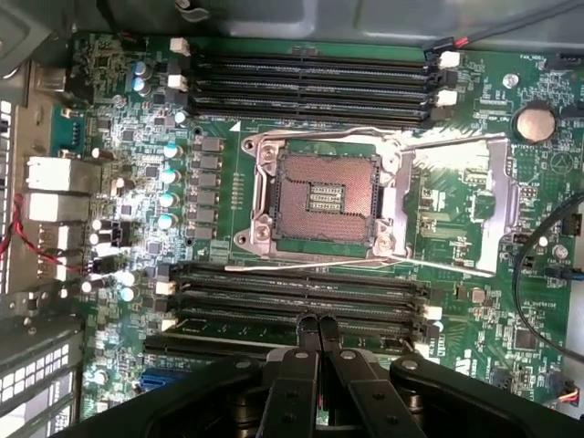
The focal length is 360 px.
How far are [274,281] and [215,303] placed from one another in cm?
3.7

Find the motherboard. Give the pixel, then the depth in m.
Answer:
(474, 301), 0.203 m

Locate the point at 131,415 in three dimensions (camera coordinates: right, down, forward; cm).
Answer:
(-3.4, 4.1, 7.6)

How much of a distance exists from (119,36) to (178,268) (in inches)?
5.38

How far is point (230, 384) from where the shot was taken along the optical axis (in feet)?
0.303

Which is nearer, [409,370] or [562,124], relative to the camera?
[409,370]

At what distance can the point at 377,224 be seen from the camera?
0.205 m

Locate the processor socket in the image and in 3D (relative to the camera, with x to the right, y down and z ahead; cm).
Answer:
(324, 196), at (1.9, -1.5, 20.7)

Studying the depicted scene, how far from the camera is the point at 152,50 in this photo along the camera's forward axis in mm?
215

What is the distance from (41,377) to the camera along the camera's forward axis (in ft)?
0.616

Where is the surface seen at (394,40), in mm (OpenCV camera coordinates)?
(58, -102, 200)

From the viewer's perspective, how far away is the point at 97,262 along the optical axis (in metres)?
0.203

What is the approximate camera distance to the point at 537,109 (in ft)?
0.646

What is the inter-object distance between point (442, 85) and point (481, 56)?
0.037 m

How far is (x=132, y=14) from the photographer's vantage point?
191mm

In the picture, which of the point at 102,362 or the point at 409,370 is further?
the point at 102,362

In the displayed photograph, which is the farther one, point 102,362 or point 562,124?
point 102,362

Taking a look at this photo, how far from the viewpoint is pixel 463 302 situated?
0.204 m

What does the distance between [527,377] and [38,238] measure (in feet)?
0.953
